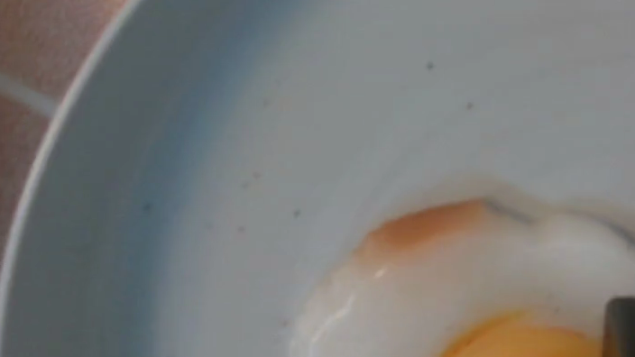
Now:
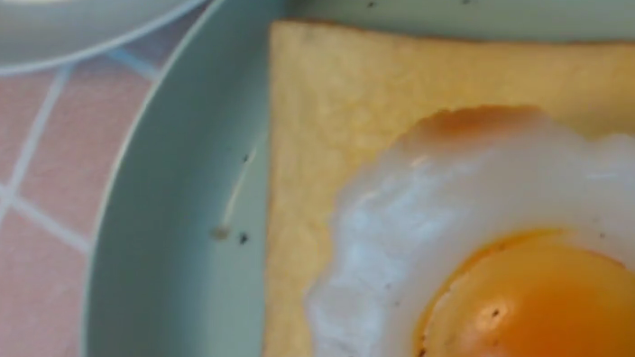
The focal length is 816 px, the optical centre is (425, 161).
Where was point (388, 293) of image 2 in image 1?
moved
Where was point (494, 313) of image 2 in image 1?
moved
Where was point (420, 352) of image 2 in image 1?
moved
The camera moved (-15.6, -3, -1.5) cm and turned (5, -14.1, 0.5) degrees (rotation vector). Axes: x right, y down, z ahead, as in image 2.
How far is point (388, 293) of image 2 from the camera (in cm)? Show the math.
In image 1: it moved, so can't triangulate
Depth ≈ 12.2 cm
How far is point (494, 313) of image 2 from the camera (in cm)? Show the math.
In image 1: it moved, so can't triangulate
Depth ≈ 11.4 cm
